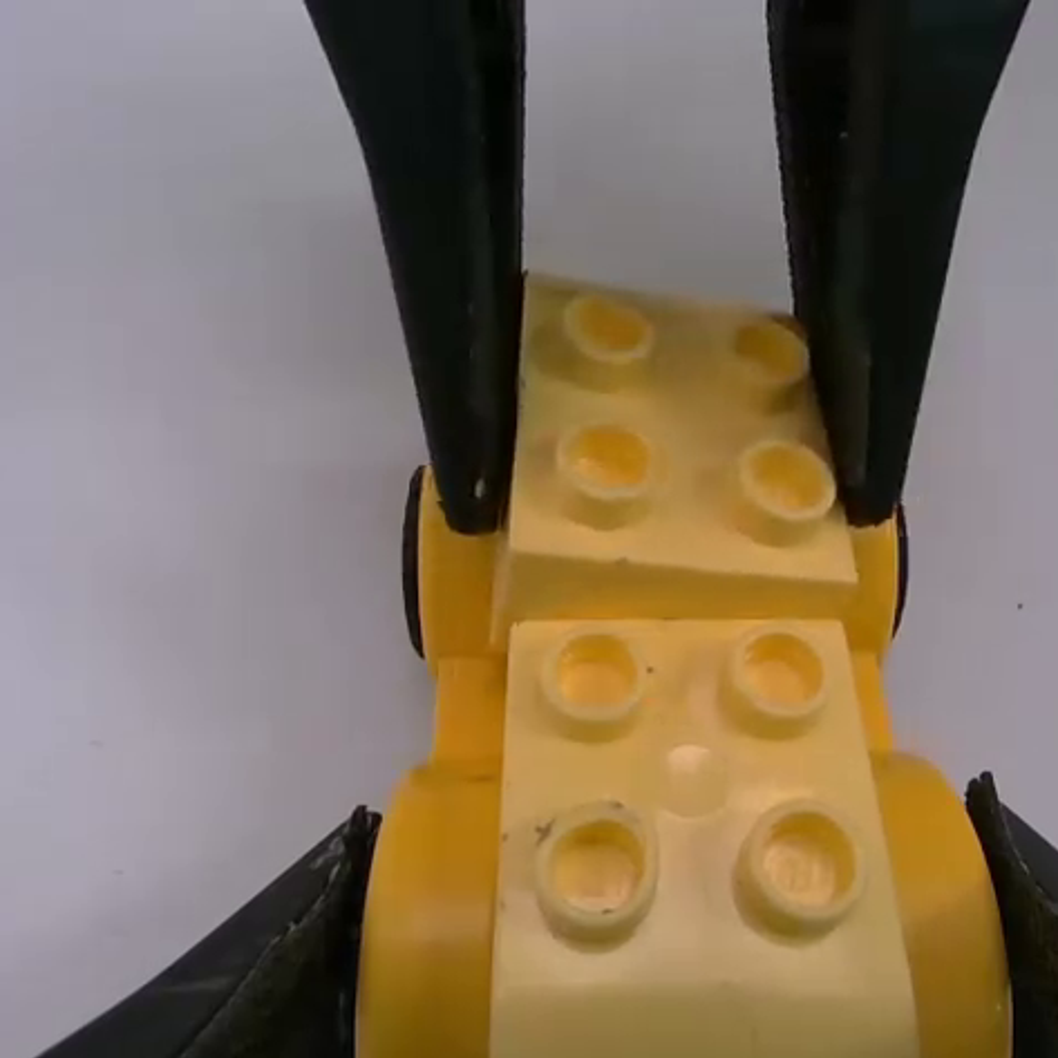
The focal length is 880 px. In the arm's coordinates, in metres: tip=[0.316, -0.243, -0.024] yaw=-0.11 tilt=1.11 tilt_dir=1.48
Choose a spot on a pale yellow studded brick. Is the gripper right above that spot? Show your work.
Pale yellow studded brick: pixel (692, 772)
Where the gripper would land: (647, 862)
Offset right in the picture ~ 0.005 m
Offset up in the picture ~ 0.000 m
Picture right, in the arm's axes = (cos(yaw), sin(yaw)) = (cos(-0.11), sin(-0.11)) = (0.994, -0.110)
Picture up, in the arm's axes = (-sin(yaw), cos(yaw)) = (0.110, 0.994)
Move = offset right * picture right + offset up * picture up = 0.005 * (0.994, -0.110) + 0.000 * (0.110, 0.994) = (0.005, -0.001) m
New position = tip + move = (0.316, -0.243) + (0.005, -0.001) = (0.321, -0.244) m
Distance to move = sqrt(0.005**2 + (-0.001)**2) = 0.005 m
Lined up (within 0.02 m)? 0.005 < 0.02, so yes
